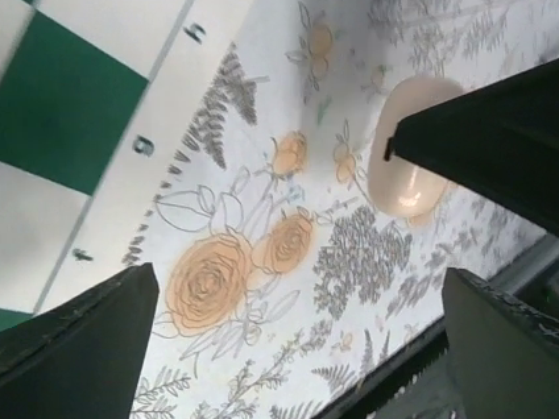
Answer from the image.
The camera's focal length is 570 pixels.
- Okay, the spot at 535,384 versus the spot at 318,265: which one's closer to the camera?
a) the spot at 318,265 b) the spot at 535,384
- b
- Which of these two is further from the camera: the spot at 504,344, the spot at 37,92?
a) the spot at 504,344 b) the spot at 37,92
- b
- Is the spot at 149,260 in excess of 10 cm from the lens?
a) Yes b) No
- a
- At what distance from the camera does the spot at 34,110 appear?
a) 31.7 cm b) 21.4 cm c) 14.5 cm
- c
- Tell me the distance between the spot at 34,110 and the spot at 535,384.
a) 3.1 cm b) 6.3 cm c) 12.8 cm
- c
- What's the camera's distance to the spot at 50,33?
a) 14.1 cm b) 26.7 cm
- a
